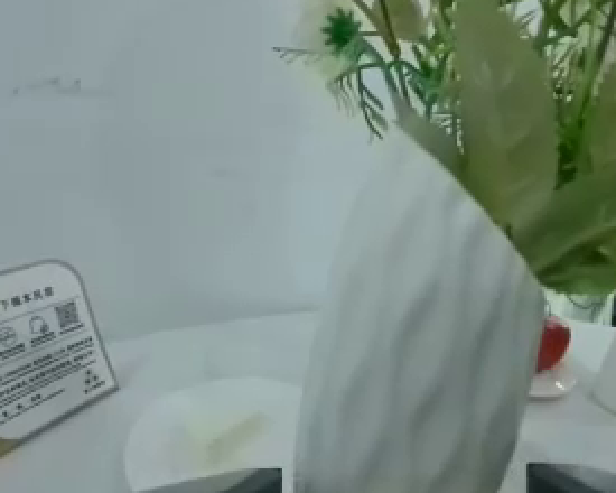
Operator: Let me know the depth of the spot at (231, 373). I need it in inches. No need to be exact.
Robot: 13 in.
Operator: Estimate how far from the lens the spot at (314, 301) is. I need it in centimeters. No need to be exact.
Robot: 50 cm.
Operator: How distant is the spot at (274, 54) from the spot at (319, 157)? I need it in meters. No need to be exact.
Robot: 0.14 m.
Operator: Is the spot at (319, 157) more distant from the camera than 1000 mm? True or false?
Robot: False.
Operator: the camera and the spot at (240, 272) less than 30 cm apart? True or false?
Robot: False.
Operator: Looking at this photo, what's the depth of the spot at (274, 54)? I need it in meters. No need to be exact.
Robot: 0.41 m.
